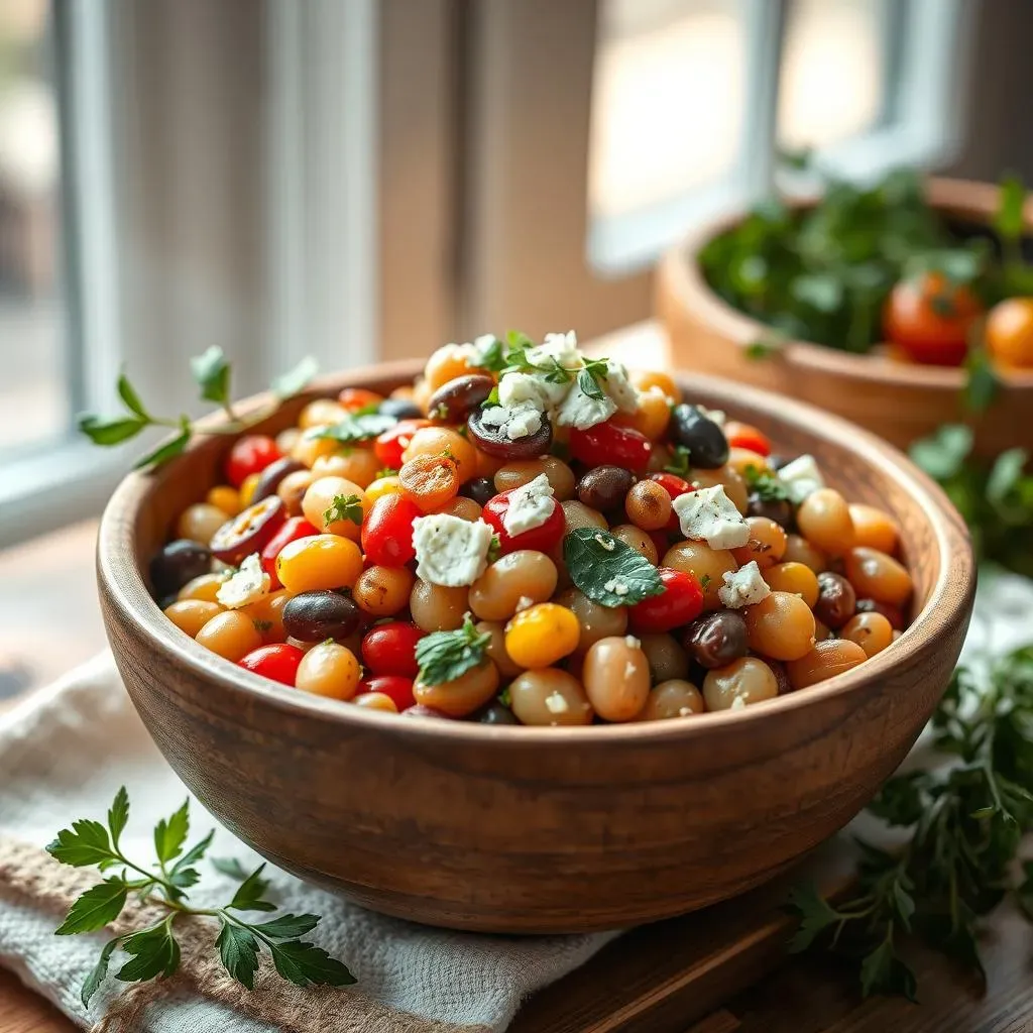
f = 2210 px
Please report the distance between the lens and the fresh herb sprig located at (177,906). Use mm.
557

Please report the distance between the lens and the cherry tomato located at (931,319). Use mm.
834

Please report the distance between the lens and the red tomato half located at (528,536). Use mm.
531

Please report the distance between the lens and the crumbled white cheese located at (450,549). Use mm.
528

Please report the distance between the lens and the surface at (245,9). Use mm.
819

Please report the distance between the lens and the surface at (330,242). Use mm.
887

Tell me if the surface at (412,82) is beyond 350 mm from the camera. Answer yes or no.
Yes.

